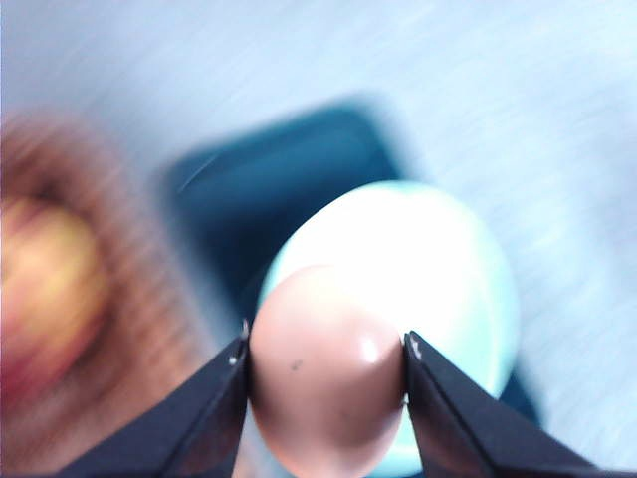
Input: Say whether the spot at pixel (340, 411) sits closer to the lens than the spot at pixel (130, 406) does.
Output: yes
Input: What's the 3D distance the egg @ (327, 367) to the spot at pixel (369, 76)? No need to be exact. Use a full sentence.
Output: The distance separating the egg @ (327, 367) and the spot at pixel (369, 76) is roughly 30 centimetres.
Input: What's the distance from my viewpoint to the egg @ (327, 367)? No need to be exact. Use a full sentence.
Output: From where the picture was taken, the egg @ (327, 367) is about 11 centimetres away.
Input: The spot at pixel (295, 363) vs the spot at pixel (204, 29), which is nearer the lens? Use a full sentence.
Output: Between the spot at pixel (295, 363) and the spot at pixel (204, 29), the one more in the foreground is the spot at pixel (295, 363).
Input: Of the two, the spot at pixel (369, 76) and the spot at pixel (492, 392), which one is farther back? Use a full sentence.
Output: Of the spot at pixel (369, 76) and the spot at pixel (492, 392), the more distant from the viewpoint is the spot at pixel (369, 76).
Input: Estimate depth: the spot at pixel (69, 186). No need to be exact. Use a full sentence.
Output: The camera depth at the spot at pixel (69, 186) is 21 centimetres.
